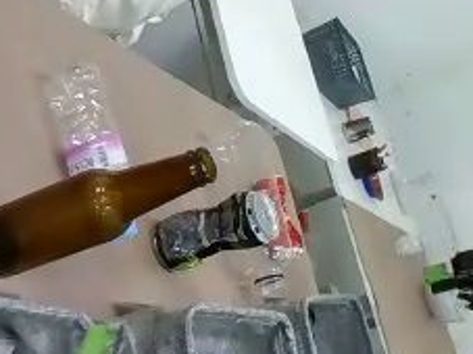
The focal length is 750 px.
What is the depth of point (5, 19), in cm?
66.2
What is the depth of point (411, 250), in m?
2.701
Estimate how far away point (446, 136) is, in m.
3.739
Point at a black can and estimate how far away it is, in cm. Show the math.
Pixel: (246, 221)
Endpoints: (155, 247), (275, 212)
Size in the image = √((275 - 155)² + (247 - 212)²) = 125 px
Actual size ≈ 13.6 cm
Depth = focal length · actual size / size in the image = 750 · 13.6 / 125 = 81.6 cm
